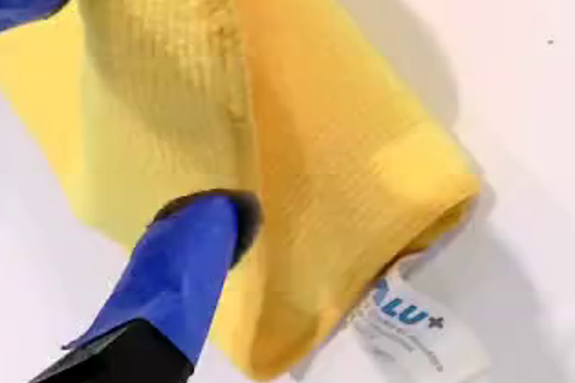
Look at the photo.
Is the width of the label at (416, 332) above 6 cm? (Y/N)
N
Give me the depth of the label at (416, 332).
0.190 m
